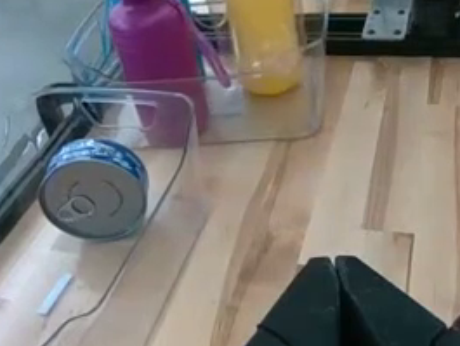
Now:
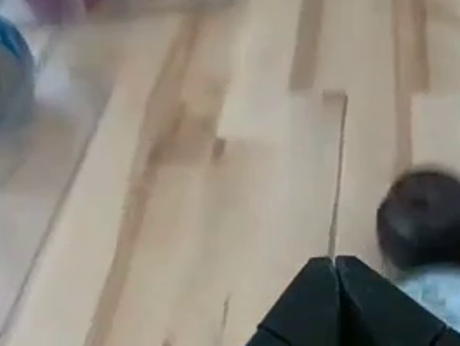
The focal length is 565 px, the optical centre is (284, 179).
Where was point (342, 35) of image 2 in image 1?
[411, 183]
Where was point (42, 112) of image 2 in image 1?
[150, 227]
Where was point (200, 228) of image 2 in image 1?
hidden
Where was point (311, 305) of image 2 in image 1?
on the gripper
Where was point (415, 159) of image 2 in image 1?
out of view
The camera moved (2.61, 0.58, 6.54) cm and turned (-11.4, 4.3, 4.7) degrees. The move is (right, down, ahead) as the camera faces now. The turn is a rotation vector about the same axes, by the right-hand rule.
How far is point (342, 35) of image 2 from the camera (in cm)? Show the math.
In image 1: (411, 183)
Lens distortion: small
Corrected for the turn = (411, 183) rotated by (11.4, -4.3, -4.7) degrees = (364, 61)
Shift in y = 61 - 35 = 26 px
Pixels from centre = 61 - 179 = -118 px
Depth = (focal length × move down - pixels from centre × move ahead) / shift = (565 × 0.58 - (-118) × 6.54) / 26 = (327.7 - (-771.72)) / 26 = 1099.42 / 26 = 42.3 cm
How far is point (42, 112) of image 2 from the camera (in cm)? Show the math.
In image 1: (150, 227)
Lens distortion: small
Corrected for the turn = (150, 227) rotated by (11.4, -4.3, -4.7) degrees = (104, 127)
Shift in x = 104 - 42 = 62 px
Pixels from centre = 104 - 284 = -180 px
Depth = (focal length × move right - pixels from centre × move ahead) / shift = (565 × 2.61 - (-180) × 6.54) / 62 = (1474.65 - (-1177.2)) / 62 = 2651.85 / 62 = 42.8 cm
